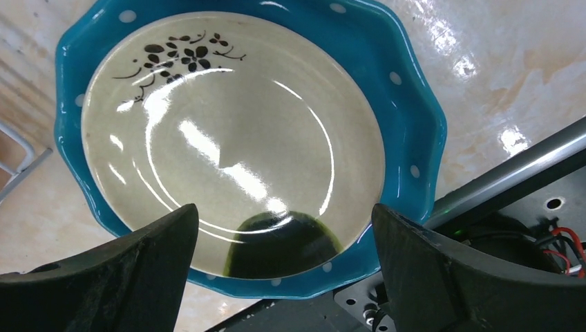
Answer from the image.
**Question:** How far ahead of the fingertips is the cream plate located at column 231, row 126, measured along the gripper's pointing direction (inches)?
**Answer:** Around 1.5 in.

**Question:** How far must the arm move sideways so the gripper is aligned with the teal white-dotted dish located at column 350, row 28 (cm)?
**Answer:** Right 2.7 cm.

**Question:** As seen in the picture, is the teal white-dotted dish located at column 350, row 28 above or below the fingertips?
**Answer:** Above.

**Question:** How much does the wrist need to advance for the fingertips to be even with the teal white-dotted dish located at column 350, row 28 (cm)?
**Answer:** Around 4.0 cm.

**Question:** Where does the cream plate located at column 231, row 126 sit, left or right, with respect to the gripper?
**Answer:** Left.

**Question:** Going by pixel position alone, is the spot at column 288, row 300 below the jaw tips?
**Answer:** Yes.

